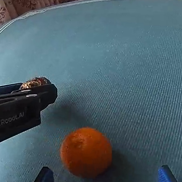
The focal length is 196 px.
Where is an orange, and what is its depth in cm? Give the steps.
Pixel: (86, 152)
Edge pixels: (64, 166), (108, 139)
Span in pixels = √((108 − 64)² + (166 − 139)²) = 52 px
Real span ≈ 3.7 cm
Depth = focal length × real span ÷ span in pixels = 196 × 3.7 ÷ 52 = 13.9 cm
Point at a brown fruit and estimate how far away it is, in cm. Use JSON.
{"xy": [35, 83], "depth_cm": 17.3}
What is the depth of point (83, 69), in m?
0.239
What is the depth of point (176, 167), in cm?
14.0
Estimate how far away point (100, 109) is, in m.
0.193
